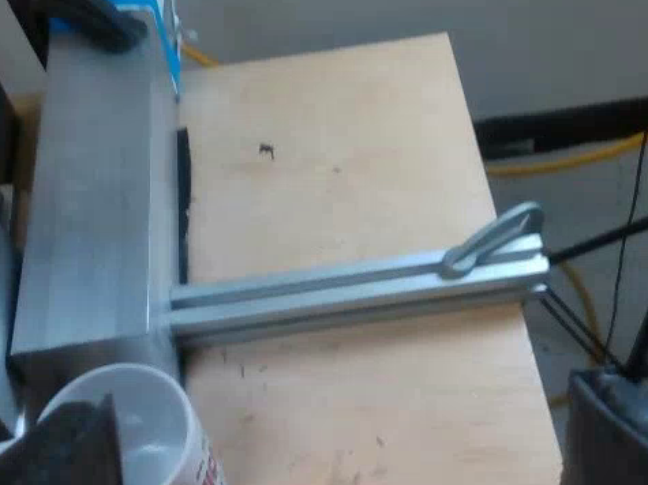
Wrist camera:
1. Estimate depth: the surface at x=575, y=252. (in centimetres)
115.3cm.
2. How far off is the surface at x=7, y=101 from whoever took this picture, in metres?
0.670m.
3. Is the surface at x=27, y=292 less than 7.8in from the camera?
No.
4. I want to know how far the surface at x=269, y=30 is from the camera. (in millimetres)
1134mm.
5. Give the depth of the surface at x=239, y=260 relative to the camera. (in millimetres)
582mm.
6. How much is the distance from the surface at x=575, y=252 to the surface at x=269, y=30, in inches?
20.3in.
